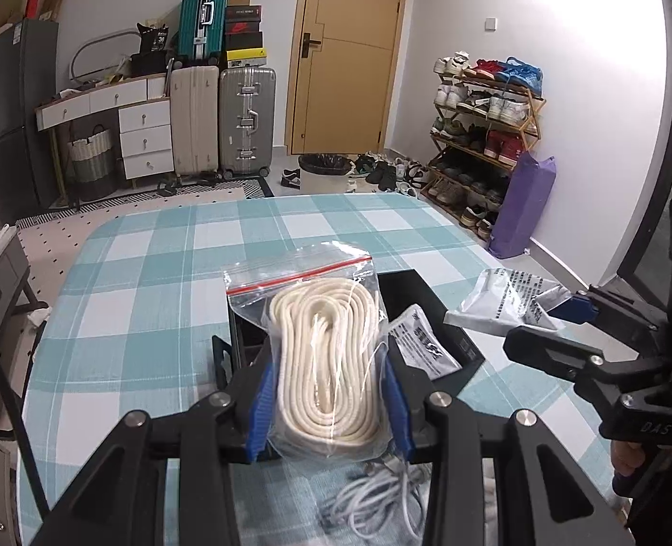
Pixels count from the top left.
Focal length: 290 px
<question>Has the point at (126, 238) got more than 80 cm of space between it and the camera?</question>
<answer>No.</answer>
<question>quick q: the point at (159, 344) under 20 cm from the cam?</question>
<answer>No.</answer>
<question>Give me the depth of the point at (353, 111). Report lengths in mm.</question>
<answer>Around 2257 mm.</answer>
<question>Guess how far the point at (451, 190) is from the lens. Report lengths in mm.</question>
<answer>The point at (451, 190) sits about 1748 mm away.</answer>
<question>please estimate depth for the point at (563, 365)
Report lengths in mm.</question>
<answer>Roughly 98 mm from the viewpoint.</answer>
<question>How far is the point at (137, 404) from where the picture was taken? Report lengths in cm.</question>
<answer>I'd say 19.5 cm.</answer>
